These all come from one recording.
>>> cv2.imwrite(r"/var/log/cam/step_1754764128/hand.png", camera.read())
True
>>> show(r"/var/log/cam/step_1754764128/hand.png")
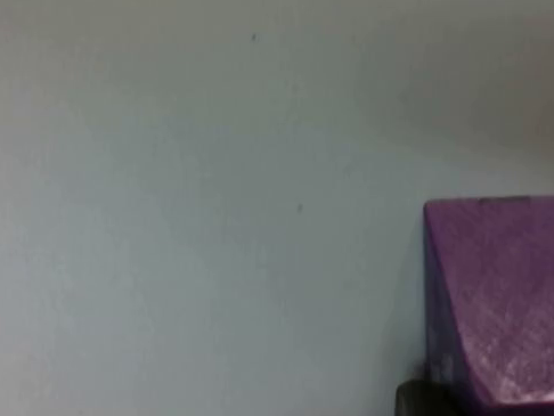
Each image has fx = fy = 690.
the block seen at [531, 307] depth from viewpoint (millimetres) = 105
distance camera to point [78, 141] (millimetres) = 123
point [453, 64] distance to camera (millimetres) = 127
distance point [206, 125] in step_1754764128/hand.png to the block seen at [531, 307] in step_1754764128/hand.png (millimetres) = 62
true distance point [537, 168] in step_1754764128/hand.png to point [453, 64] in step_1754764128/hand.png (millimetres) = 24
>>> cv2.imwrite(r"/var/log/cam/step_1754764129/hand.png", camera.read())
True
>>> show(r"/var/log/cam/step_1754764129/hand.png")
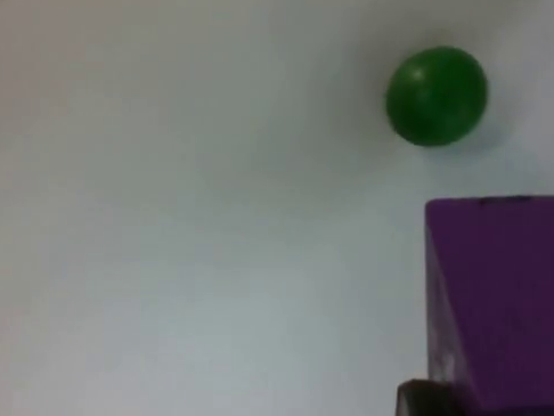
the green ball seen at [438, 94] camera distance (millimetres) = 302
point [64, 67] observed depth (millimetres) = 340
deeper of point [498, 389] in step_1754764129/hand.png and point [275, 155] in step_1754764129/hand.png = point [275, 155] in step_1754764129/hand.png
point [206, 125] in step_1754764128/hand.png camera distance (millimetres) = 124
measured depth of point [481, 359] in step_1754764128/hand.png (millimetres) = 98
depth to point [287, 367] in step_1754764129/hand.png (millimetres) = 342
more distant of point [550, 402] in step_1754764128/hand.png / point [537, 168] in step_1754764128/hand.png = point [537, 168] in step_1754764128/hand.png
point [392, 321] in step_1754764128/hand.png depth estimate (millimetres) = 127
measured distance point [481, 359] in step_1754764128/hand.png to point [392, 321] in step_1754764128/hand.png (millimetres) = 30
